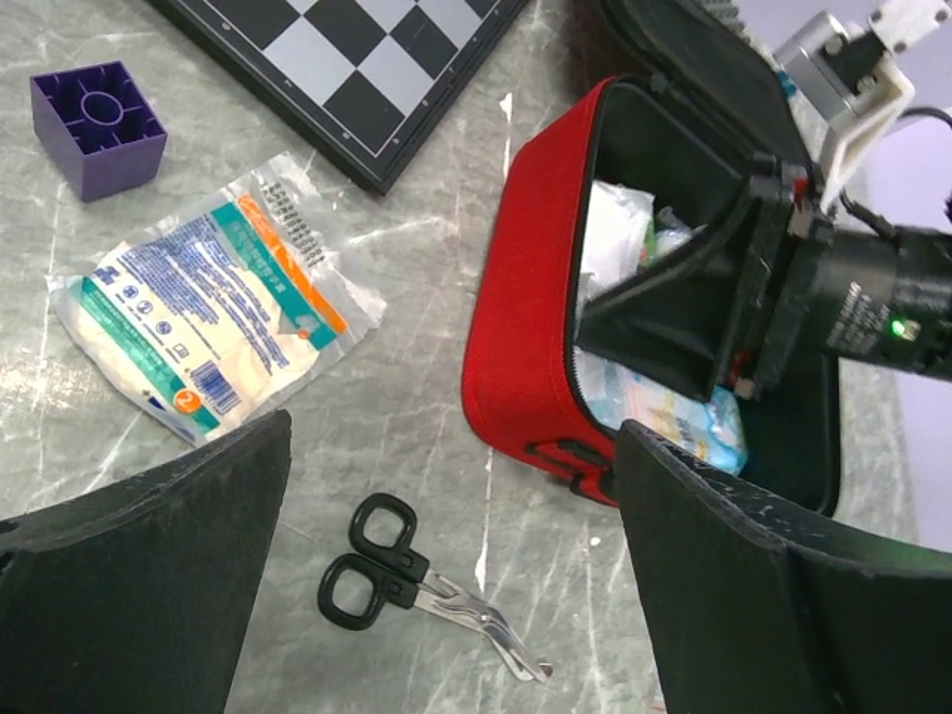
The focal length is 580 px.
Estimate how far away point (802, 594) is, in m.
0.064
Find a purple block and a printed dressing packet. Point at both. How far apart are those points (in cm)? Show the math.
Purple block: at (97, 127), depth ≈ 21.1 cm
Printed dressing packet: at (219, 308), depth ≈ 25.4 cm
Difference across the image ≈ 6.8 cm
Depth difference = 25.4 - 21.1 = 4.3 cm
Distance = sqrt(difference across the image^2 + depth difference^2) = sqrt(6.8^2 + 4.3^2) = 8.0 cm
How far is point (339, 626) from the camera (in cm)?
26.5
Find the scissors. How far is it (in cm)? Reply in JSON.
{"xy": [402, 579], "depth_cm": 28.2}
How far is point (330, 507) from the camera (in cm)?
27.4
